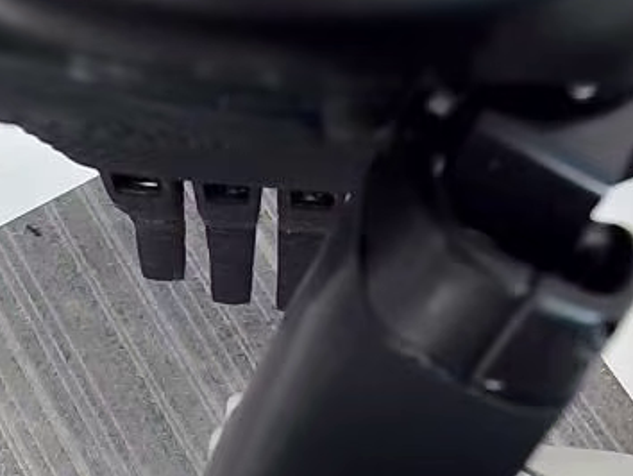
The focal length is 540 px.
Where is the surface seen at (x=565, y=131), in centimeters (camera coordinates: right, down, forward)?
(2.3, -1.0, 5.3)

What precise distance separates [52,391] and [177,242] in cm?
58.8

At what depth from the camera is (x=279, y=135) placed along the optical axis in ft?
0.218

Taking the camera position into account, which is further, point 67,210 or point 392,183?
point 67,210

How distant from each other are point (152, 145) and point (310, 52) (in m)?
0.029

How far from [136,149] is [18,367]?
2.182 ft

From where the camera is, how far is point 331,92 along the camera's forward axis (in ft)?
0.189

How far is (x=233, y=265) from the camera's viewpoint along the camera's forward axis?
15.2 centimetres

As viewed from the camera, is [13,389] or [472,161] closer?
[472,161]

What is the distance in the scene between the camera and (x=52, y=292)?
659 mm

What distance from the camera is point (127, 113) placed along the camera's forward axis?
6.3 centimetres

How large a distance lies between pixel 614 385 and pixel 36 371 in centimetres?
68.3

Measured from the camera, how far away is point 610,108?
0.054 meters

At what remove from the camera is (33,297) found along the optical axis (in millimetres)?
655

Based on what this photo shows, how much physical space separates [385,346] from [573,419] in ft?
2.183

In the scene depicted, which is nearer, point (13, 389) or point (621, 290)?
point (621, 290)

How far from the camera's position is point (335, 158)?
0.230 feet

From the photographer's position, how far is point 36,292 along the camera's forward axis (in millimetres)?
658

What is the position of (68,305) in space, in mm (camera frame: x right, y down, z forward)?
(-302, 83, 654)

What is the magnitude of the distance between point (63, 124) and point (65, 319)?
653 mm

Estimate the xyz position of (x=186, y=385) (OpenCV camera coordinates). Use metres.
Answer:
(-0.155, 0.176, 0.627)
